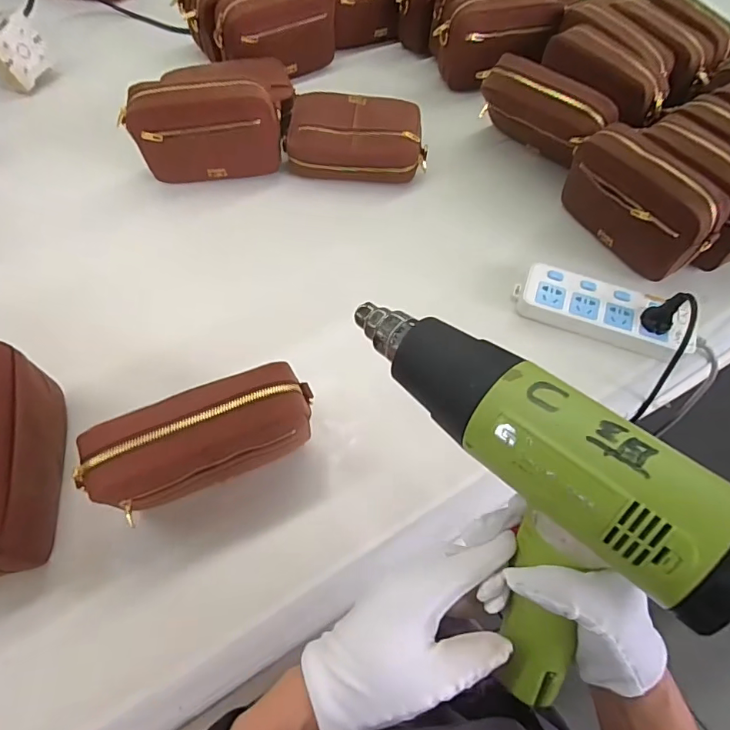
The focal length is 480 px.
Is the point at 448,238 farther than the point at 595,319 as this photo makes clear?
Yes

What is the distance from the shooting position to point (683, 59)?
2.159 ft

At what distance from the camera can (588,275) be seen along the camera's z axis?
59.6 centimetres

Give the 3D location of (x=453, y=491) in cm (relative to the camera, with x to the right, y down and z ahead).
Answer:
(8.7, 12.5, 46.9)

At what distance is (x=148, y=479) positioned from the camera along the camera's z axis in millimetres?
392

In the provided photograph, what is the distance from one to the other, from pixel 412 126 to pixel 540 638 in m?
0.632

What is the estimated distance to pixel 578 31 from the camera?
68.3 centimetres

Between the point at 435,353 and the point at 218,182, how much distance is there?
1.424 ft

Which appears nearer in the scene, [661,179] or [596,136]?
[661,179]

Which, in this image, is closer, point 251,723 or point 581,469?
point 581,469

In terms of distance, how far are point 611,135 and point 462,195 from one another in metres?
0.200

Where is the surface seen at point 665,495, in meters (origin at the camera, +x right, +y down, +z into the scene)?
(0.143, 0.062, 0.226)

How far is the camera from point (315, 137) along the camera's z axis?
0.660 meters

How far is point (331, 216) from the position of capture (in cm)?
69.4

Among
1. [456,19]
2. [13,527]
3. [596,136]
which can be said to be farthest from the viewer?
[456,19]

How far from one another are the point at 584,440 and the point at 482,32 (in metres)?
0.731

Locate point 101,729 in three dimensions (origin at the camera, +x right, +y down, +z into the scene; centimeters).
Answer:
(-21.4, 29.8, 38.4)

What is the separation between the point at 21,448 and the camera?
41.6cm

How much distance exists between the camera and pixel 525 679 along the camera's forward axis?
295 mm

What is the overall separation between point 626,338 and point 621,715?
0.392 m

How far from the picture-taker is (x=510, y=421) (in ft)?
0.882

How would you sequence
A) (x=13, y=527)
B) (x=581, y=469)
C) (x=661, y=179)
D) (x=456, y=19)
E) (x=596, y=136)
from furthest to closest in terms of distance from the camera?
1. (x=456, y=19)
2. (x=596, y=136)
3. (x=661, y=179)
4. (x=13, y=527)
5. (x=581, y=469)

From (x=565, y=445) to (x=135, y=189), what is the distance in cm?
67.8
